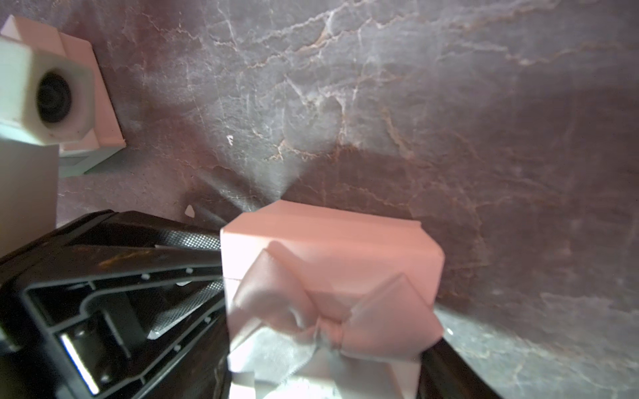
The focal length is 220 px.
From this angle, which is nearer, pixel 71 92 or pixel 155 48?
pixel 71 92

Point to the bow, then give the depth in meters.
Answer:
[328,321], 0.074 meters

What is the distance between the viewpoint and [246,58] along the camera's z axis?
0.117 metres

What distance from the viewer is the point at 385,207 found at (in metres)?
0.106

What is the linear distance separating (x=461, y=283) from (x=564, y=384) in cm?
5.4

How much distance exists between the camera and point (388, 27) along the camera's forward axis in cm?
9.2

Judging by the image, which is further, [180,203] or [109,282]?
[180,203]

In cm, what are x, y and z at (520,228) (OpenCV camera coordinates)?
(8.1, 1.2, 8.9)

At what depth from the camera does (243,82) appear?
0.120 meters

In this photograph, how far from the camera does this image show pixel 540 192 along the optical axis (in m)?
0.084

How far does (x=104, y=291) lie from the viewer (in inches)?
3.25

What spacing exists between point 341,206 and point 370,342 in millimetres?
58

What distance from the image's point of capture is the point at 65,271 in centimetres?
7.9

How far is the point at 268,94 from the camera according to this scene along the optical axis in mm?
116

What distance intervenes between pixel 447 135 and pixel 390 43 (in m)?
0.042

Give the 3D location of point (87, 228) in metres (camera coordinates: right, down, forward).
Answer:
(-0.112, 0.015, 0.110)

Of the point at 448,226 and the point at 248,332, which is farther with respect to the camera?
the point at 448,226

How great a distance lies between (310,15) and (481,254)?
4.86 inches
